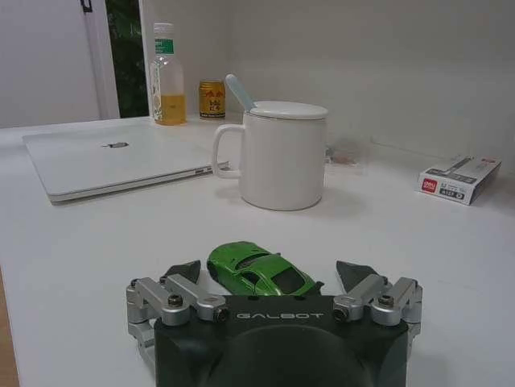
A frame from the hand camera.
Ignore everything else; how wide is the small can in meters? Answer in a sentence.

I'd put it at 0.061 metres.

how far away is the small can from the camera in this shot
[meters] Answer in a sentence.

That's 0.743 metres.

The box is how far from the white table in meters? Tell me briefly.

Close to 0.374 metres.

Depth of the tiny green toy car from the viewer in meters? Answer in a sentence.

I'd say 0.185 metres.

